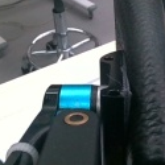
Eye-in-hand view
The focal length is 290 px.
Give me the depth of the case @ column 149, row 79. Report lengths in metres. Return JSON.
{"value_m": 0.094}
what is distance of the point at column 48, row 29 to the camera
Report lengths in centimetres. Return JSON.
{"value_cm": 161.5}
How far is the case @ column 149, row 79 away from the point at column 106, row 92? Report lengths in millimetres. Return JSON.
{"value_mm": 18}
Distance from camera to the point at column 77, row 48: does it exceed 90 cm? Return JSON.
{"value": true}
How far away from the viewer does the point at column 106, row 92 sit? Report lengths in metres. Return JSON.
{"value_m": 0.086}
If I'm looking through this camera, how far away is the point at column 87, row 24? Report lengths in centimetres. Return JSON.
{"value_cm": 161.9}
